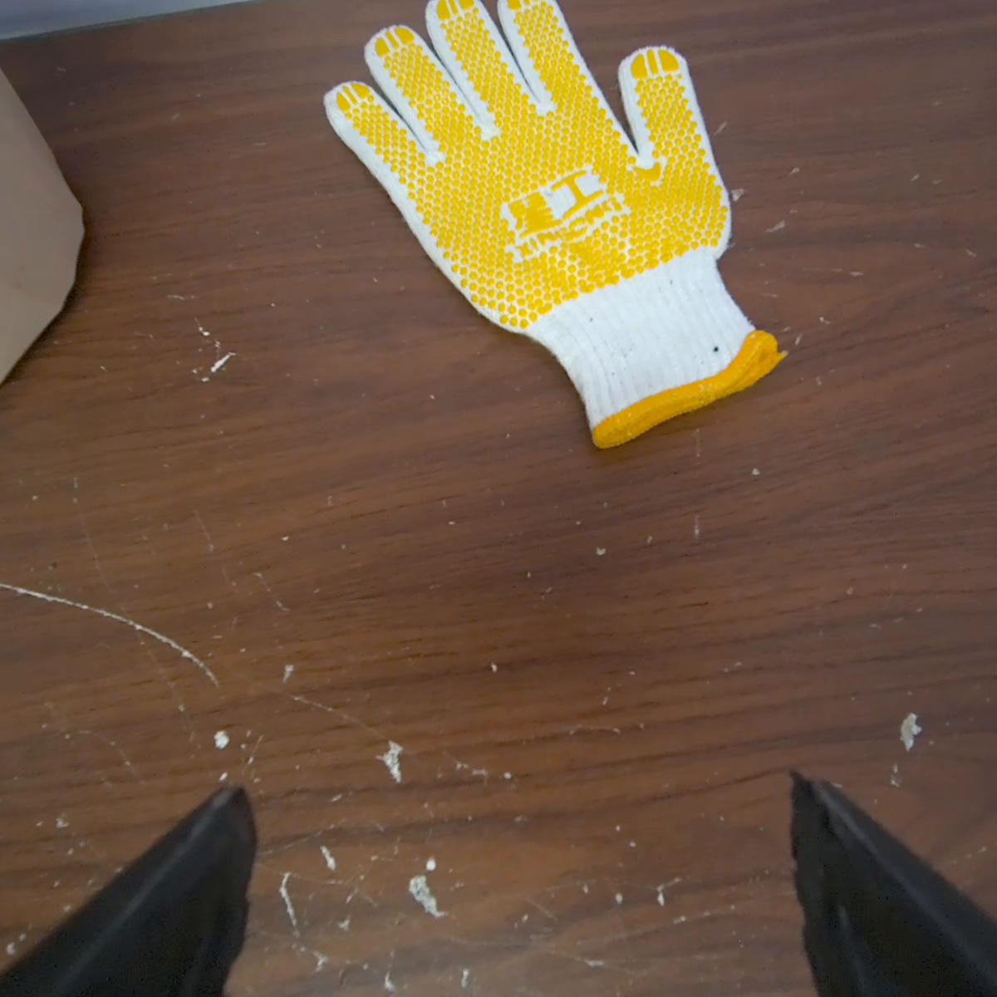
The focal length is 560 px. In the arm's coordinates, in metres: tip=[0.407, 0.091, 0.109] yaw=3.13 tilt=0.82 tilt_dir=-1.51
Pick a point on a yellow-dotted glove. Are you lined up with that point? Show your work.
Yellow-dotted glove: at (570, 223)
Spot straight below the gripper: (528, 776)
Offset right in the picture ≈ 0.020 m
Offset up in the picture ≈ 0.192 m
Picture right, in the arm's axes = (cos(yaw), sin(yaw)) = (cos(3.13), sin(3.13)) = (-1.000, 0.012)
Picture up, in the arm's axes = (-sin(yaw), cos(yaw)) = (-0.012, -1.000)
Move = offset right × picture right + offset up × picture up = 0.020 × (-1.000, 0.012) + 0.192 × (-0.012, -1.000) = (-0.022, -0.192) m
New position = tip + move = (0.407, 0.091) + (-0.022, -0.192) = (0.385, -0.101) m
Distance to move = √((-0.022)² + (-0.192)²) = 0.193 m
Lined up (within 0.02 m)? 0.193 ≥ 0.02, so no
